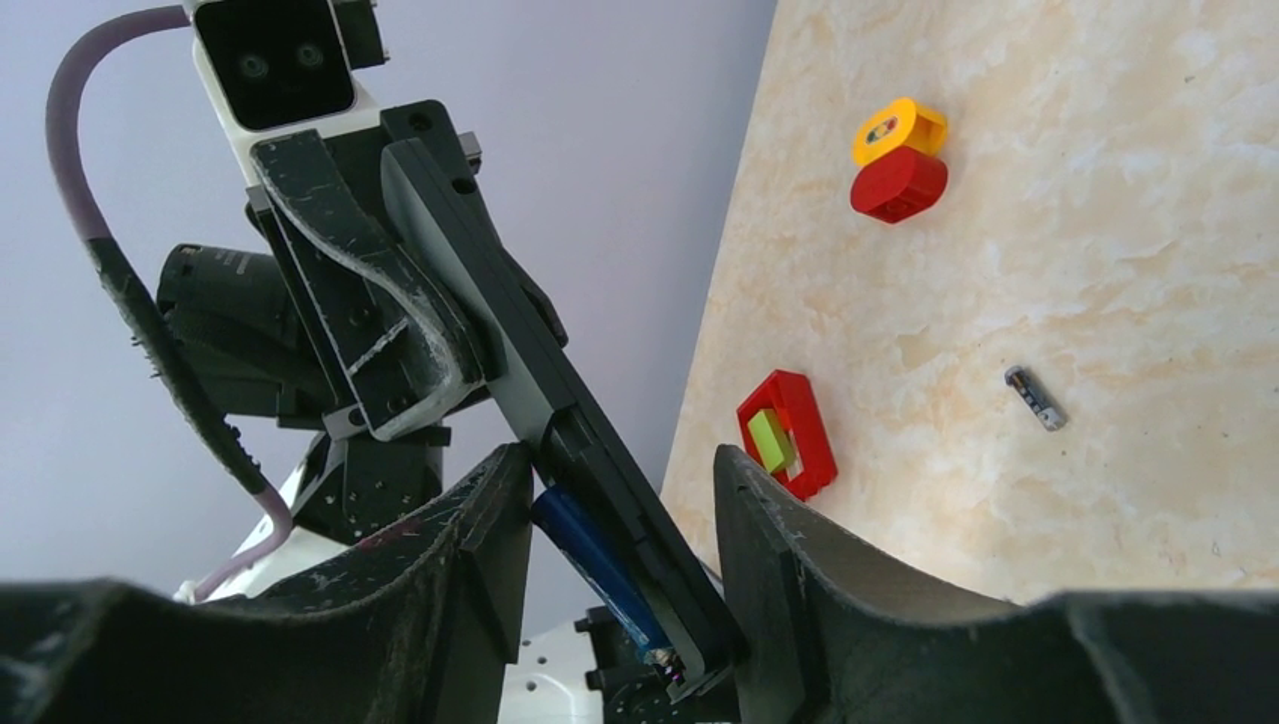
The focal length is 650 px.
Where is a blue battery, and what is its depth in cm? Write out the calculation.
Position in the image: (570, 528)
Endpoints: (542, 495), (664, 649)
Size in the image = sqrt((664 - 542)^2 + (649 - 495)^2) = 196 px
Actual size: about 3.9 cm
Distance from the camera = focal length * actual size / size in the image = 650 * 3.9 / 196 = 12.9 cm
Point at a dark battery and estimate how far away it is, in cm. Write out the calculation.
Position in the image: (1018, 377)
Endpoints: (1009, 368), (1061, 428)
Size in the image = sqrt((1061 - 1009)^2 + (428 - 368)^2) = 79 px
Actual size: about 4.2 cm
Distance from the camera = focal length * actual size / size in the image = 650 * 4.2 / 79 = 34.6 cm
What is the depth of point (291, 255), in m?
0.208
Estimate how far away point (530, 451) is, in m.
0.140
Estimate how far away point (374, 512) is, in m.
0.313
